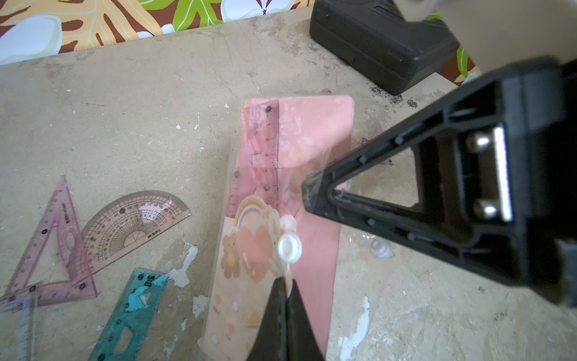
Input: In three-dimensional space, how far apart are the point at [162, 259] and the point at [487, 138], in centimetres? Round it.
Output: 22 centimetres
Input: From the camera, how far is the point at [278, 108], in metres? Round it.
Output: 0.13 metres
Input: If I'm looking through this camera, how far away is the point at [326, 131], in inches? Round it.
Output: 5 inches
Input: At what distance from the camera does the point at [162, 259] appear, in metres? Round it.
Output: 0.18 metres
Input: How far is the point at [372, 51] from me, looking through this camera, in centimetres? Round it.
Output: 34 centimetres
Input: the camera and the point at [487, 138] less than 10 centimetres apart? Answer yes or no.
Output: yes
